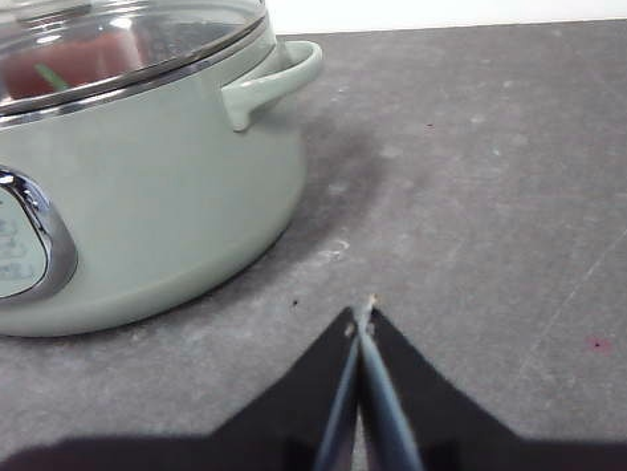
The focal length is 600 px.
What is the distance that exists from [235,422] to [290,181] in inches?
11.36

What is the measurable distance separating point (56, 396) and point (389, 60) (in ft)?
1.631

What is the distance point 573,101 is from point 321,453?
1.633 feet

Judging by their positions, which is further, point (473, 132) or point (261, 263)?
point (473, 132)

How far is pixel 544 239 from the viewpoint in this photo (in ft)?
1.152

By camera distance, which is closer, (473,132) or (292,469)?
(292,469)

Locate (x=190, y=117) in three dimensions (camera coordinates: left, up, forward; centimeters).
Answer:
(6.0, 5.8, 29.5)

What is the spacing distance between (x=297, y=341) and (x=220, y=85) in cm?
13.7

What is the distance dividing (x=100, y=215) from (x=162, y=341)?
8.3 cm

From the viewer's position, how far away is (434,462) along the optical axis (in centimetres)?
6.9

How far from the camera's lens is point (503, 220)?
1.227 ft

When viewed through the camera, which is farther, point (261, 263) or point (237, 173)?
point (261, 263)

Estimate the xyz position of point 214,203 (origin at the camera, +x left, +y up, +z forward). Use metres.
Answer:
(0.052, 0.017, 0.318)

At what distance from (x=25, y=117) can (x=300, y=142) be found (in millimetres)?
170

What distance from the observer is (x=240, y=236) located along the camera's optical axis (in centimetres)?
33.7

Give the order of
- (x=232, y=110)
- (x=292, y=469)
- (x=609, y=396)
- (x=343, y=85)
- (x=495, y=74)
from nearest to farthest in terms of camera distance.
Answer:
1. (x=292, y=469)
2. (x=609, y=396)
3. (x=232, y=110)
4. (x=495, y=74)
5. (x=343, y=85)

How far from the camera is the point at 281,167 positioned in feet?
1.162

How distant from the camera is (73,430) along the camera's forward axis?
294mm

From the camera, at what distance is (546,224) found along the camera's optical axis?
36.3 cm

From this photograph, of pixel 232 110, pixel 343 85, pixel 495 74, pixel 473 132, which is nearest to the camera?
pixel 232 110

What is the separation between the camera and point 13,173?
270 millimetres

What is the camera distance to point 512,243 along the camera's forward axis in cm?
35.4

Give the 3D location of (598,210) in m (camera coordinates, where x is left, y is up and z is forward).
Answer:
(-0.180, 0.016, 0.366)
